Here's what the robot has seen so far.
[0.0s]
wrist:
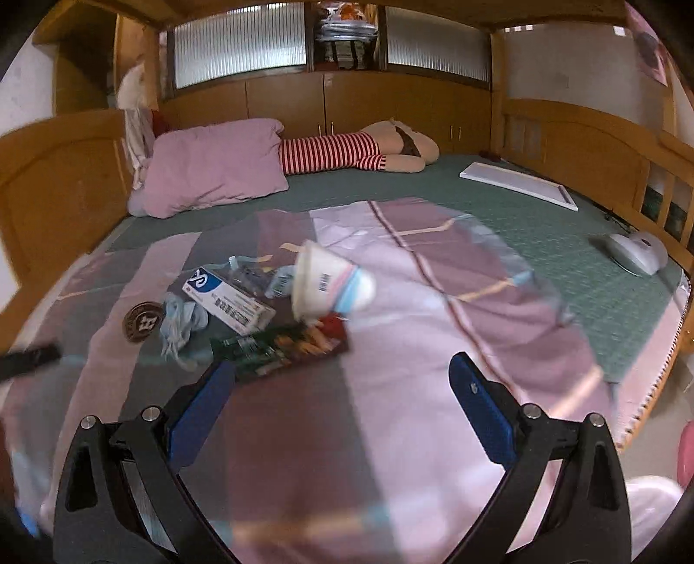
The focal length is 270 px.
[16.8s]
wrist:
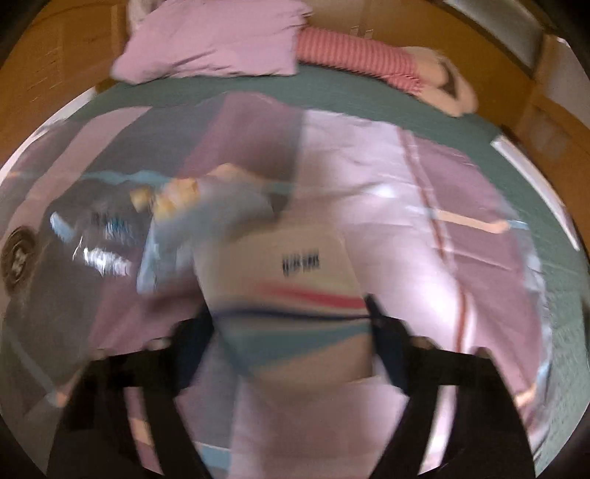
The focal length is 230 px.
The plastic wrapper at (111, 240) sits 5.4 inches from the camera.
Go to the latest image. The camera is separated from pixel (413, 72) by 19.5 inches.
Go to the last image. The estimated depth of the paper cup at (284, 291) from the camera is 3.7 inches.
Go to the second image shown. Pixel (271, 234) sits 4.1 inches from the camera.
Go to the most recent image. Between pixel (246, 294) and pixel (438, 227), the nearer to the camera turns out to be pixel (246, 294).
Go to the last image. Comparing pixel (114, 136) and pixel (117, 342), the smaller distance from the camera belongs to pixel (117, 342).
